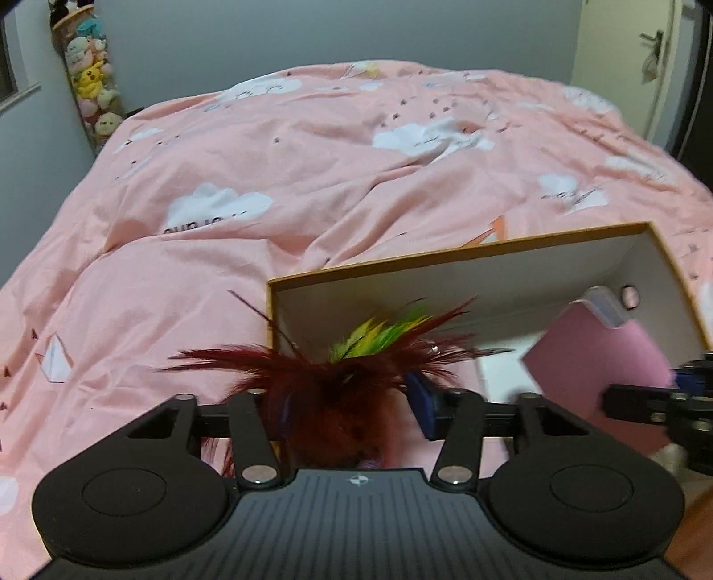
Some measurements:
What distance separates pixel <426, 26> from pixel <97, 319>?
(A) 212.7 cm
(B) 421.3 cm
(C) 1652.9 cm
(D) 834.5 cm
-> (A)
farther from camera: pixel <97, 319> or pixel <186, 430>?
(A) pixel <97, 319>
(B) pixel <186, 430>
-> (A)
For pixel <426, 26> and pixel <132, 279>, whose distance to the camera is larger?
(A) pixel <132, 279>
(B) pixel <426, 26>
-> (B)
